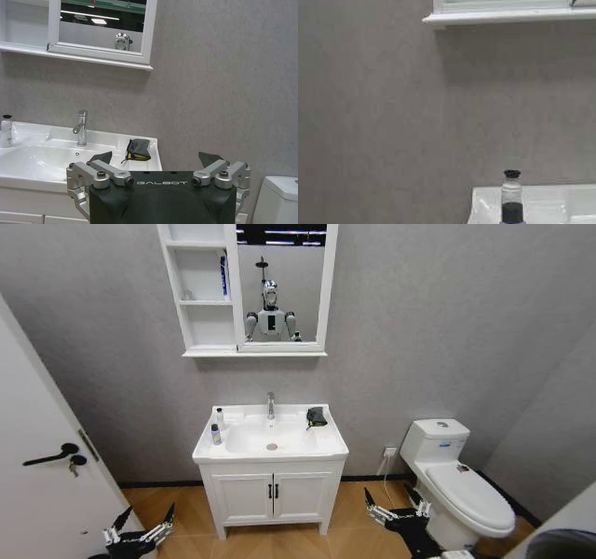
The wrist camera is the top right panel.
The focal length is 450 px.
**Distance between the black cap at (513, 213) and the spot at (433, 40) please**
~18.7 in

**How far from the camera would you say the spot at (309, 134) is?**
~41.8 in

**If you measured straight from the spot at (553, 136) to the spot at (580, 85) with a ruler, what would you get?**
~5.2 in

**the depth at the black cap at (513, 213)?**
~26.9 in

